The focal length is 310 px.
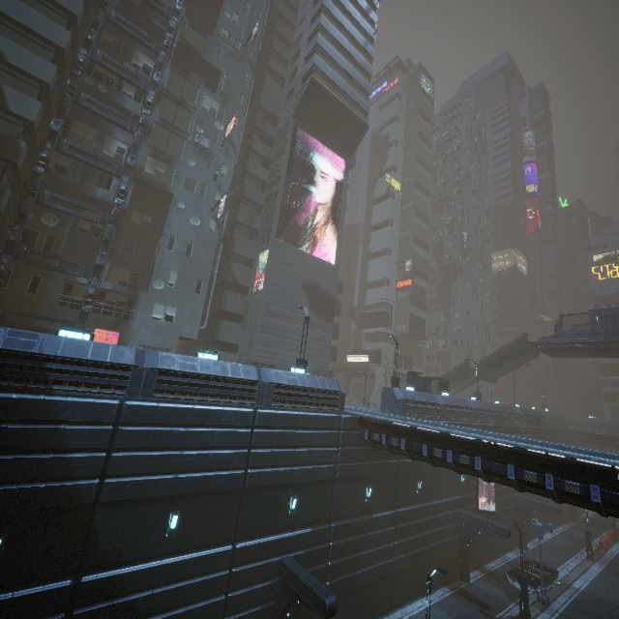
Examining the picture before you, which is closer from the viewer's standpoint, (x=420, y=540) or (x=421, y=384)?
(x=420, y=540)

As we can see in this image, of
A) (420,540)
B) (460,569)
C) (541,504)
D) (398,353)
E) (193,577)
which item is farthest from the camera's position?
(398,353)

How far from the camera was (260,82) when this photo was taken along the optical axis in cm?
3628

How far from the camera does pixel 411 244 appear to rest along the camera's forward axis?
56.7 metres

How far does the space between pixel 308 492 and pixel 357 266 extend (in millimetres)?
49786

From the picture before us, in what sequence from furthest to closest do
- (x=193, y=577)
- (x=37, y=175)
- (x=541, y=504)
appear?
1. (x=541, y=504)
2. (x=37, y=175)
3. (x=193, y=577)

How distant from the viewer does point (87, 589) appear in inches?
428

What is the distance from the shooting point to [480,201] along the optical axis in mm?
73438

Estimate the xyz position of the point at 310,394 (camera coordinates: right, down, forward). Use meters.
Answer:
(0.09, 5.05, 18.47)

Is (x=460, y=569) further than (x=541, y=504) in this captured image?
No

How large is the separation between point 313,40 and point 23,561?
1859 inches

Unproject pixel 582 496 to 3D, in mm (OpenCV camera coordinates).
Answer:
(10097, 6916, 11438)

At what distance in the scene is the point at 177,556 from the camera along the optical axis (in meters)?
12.8

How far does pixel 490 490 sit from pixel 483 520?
5.35 metres

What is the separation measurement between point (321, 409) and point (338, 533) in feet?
22.8

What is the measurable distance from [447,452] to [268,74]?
43.8 m

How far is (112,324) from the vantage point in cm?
2305

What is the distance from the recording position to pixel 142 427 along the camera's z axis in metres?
12.6

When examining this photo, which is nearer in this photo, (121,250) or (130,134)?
(130,134)

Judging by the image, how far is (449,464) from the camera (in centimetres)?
1519

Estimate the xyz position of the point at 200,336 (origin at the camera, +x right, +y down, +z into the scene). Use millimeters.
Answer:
(-10047, 2456, 28578)

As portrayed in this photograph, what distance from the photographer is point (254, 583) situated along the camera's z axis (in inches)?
580

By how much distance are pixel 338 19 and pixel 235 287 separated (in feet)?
114
